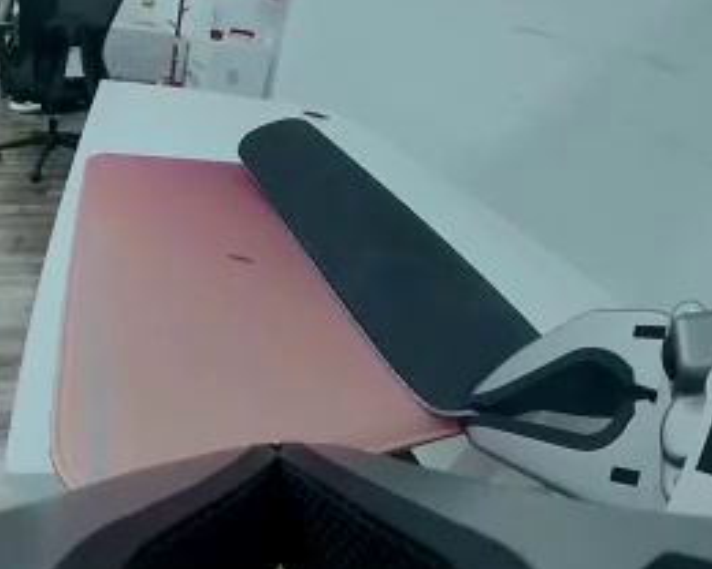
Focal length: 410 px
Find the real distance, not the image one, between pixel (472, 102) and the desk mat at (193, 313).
Just about 84.4 centimetres.
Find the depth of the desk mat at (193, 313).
Looks like 24.2 centimetres.
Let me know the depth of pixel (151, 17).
It's roughly 411.3 centimetres from the lens.
